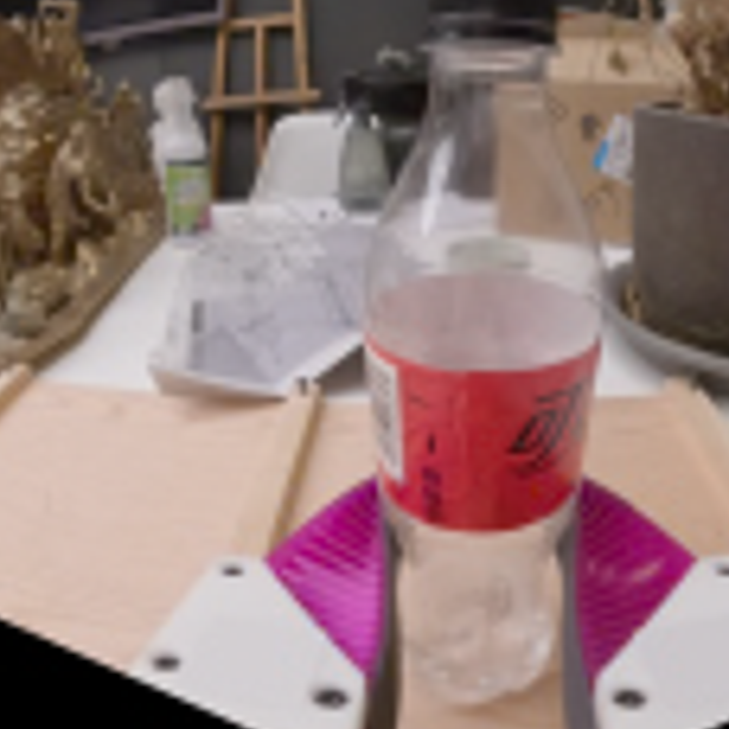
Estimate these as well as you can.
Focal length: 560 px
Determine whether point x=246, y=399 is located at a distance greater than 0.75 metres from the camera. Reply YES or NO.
NO
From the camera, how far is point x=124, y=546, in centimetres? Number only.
28.0
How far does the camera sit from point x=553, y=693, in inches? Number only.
7.5
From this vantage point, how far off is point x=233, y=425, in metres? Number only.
0.380
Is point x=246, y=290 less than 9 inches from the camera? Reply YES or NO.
NO
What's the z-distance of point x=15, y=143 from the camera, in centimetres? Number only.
51.5
